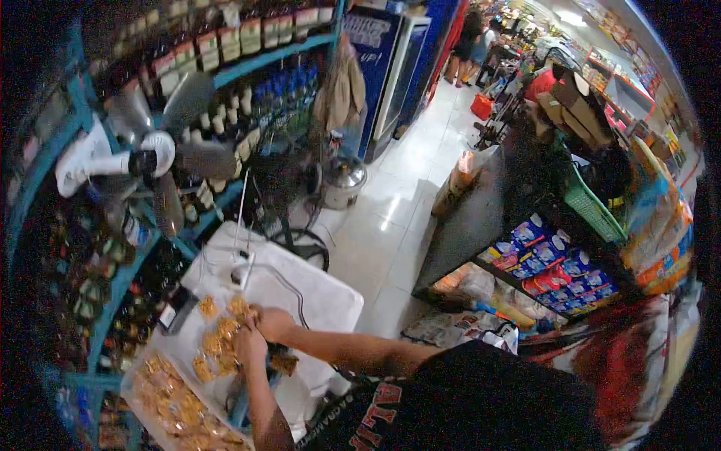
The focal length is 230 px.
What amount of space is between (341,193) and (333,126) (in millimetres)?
465

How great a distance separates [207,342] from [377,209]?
52.98 inches

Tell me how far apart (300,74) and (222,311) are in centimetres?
101.8

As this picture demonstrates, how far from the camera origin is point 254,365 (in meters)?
0.331

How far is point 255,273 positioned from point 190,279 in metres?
0.193

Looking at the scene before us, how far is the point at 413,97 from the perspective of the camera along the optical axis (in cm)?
164.7

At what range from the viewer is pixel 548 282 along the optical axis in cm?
70.6

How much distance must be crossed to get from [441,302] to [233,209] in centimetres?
109.7

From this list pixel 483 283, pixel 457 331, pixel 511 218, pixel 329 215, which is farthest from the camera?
pixel 329 215

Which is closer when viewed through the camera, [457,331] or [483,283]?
[457,331]

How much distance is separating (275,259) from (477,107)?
127.01 inches

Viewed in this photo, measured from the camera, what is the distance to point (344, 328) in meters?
0.541

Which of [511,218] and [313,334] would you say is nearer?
[313,334]

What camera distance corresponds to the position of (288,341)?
1.167ft

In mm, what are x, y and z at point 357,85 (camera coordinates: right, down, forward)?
(-11, -755, 1054)

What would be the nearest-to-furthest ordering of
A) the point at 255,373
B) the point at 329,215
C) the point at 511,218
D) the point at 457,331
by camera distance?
the point at 255,373
the point at 511,218
the point at 457,331
the point at 329,215

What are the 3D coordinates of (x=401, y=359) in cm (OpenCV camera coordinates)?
(6.2, 19.2, 29.8)

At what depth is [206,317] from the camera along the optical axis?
17.61 inches

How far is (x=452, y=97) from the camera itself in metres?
2.899

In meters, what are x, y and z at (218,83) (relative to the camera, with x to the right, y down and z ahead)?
(-0.584, -0.597, 0.676)

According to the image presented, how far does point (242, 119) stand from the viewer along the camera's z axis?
780 mm

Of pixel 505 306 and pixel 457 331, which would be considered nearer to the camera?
pixel 457 331

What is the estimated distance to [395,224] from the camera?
156.3 cm
